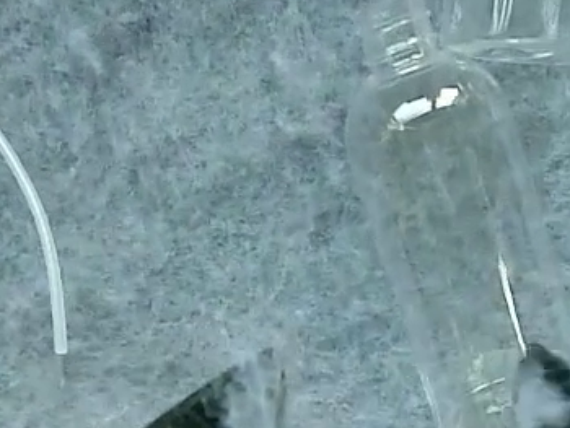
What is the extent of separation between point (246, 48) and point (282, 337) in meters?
0.082

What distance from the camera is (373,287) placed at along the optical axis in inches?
8.23

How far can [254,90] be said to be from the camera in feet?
0.668

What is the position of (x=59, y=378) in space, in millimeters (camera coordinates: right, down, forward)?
(-66, 49, 216)

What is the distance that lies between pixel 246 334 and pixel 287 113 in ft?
0.211

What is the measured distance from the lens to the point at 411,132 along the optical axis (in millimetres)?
203

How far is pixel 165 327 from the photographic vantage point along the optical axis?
0.213 meters

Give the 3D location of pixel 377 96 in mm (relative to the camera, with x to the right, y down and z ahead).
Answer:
(25, -32, 203)

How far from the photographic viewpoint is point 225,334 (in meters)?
0.212

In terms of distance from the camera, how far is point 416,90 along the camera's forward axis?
202 mm

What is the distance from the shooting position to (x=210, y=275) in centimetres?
21.1

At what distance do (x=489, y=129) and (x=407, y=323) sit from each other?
5.9 centimetres

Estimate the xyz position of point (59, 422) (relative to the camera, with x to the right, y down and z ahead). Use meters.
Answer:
(-0.067, 0.062, 0.218)

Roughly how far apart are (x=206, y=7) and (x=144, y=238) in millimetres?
65

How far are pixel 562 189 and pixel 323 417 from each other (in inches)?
3.73

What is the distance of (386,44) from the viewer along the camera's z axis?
20.1cm

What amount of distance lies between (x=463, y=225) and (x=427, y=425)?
6.1cm

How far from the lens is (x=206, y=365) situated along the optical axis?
0.214 m
